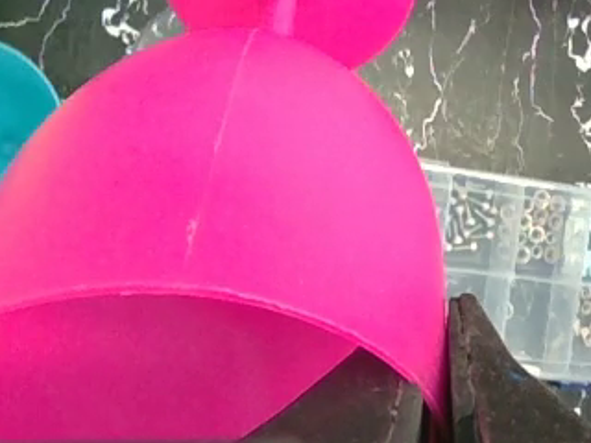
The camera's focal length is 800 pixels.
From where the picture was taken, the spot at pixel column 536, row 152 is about 559 millimetres away.
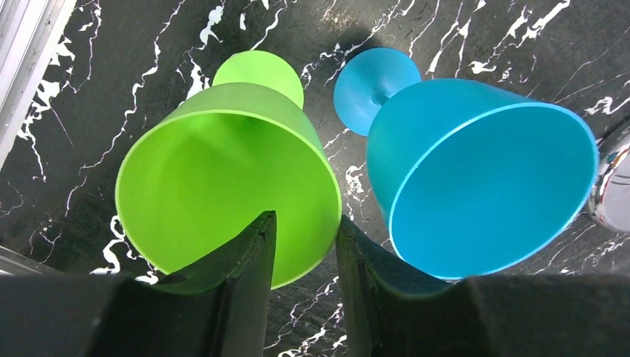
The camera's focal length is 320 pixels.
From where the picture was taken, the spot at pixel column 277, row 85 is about 256 millimetres away.
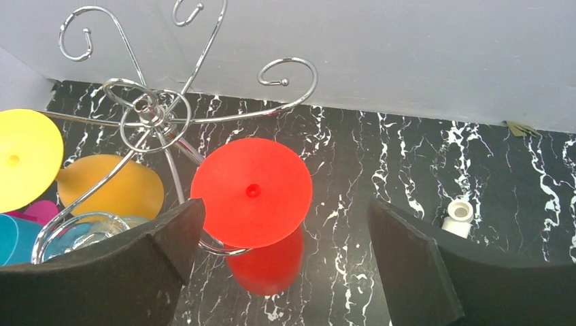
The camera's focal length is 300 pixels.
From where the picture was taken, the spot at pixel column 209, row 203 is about 176 millimetres away.
